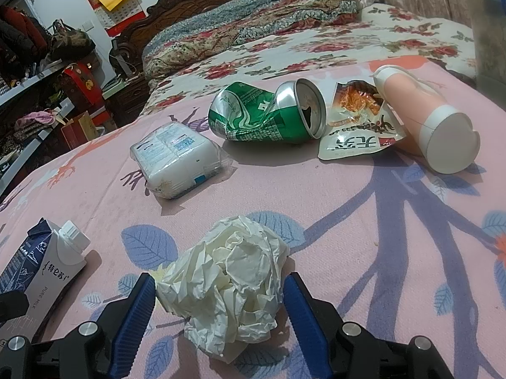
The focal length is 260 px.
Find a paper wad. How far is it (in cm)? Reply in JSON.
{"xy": [224, 285], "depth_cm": 10.8}
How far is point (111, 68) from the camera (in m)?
1.91
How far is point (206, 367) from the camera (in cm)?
11.8
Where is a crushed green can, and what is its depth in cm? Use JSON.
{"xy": [243, 111], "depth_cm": 23.0}
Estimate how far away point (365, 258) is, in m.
0.13
